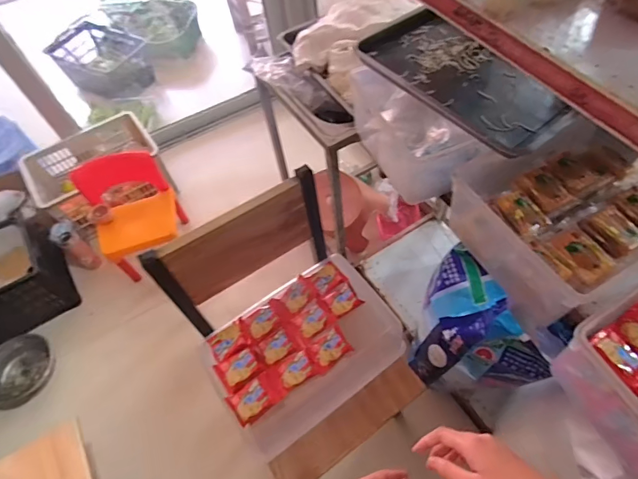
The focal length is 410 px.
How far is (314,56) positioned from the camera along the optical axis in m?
1.04

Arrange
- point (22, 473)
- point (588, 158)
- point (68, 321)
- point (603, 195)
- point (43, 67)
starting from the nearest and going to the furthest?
point (603, 195) < point (588, 158) < point (22, 473) < point (68, 321) < point (43, 67)

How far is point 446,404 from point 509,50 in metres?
0.96

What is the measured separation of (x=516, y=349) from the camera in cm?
73.8

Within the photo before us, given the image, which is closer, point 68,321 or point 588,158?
point 588,158

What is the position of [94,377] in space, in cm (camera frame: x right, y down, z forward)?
(-76.4, 47.6, 148.5)

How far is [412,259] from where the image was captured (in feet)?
4.54

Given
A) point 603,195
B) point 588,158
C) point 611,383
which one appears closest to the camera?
point 611,383

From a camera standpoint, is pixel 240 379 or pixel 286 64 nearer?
pixel 240 379

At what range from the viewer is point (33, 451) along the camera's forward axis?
1.10 m

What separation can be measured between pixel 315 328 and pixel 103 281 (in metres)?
1.07

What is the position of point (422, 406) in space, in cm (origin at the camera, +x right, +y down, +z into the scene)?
(31.8, 50.7, 122.2)

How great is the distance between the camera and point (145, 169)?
1500 mm

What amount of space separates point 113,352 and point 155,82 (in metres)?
1.41

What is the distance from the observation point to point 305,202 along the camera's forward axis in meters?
0.88

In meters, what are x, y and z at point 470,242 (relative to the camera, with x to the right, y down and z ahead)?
(0.274, 0.005, 0.716)

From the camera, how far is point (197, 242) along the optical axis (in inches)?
31.82

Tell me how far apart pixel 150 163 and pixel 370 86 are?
0.92 meters

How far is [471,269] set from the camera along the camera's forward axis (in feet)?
2.65

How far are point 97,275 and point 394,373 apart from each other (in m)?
1.21

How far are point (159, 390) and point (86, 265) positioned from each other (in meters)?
0.53

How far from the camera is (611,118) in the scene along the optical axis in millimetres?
453

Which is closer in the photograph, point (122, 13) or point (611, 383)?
point (611, 383)
